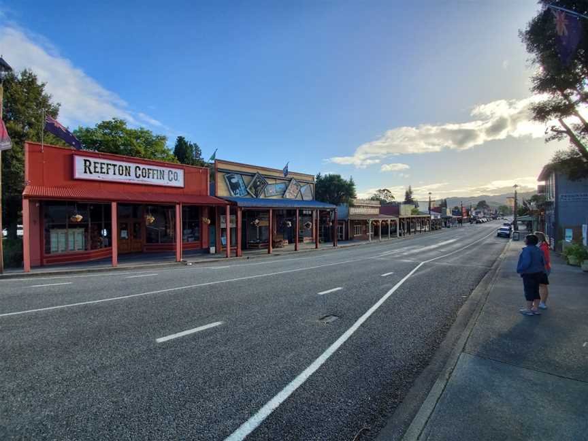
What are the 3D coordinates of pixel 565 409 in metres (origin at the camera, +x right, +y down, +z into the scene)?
(3.13, 2.18, 3.28)

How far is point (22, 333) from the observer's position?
5496 millimetres

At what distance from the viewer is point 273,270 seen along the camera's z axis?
1340cm

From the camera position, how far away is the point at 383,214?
4612cm

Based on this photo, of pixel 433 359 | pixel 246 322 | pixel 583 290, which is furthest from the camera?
pixel 583 290

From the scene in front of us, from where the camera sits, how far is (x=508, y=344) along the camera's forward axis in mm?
5082

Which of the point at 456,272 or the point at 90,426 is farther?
the point at 456,272

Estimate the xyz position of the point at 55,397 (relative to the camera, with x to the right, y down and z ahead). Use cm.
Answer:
(-295, 219, 352)

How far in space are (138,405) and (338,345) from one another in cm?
319

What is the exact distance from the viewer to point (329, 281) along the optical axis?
1075 centimetres

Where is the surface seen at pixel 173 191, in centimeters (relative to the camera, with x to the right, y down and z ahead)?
(-831, -199, 1958)

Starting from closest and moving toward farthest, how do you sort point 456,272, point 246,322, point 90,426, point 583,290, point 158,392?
point 90,426, point 158,392, point 246,322, point 583,290, point 456,272

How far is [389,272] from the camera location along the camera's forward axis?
513 inches

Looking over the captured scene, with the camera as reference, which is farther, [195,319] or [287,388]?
[195,319]

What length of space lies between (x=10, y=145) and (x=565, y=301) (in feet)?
71.1

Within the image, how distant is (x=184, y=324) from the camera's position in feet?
19.9

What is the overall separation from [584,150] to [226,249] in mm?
24198

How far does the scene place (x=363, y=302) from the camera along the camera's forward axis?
8.01 m

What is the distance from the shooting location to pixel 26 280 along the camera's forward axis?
11430 millimetres

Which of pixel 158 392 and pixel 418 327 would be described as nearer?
pixel 158 392

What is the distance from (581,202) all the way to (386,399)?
28090mm

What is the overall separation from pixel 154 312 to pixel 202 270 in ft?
22.1

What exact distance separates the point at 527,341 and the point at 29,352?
8.64m
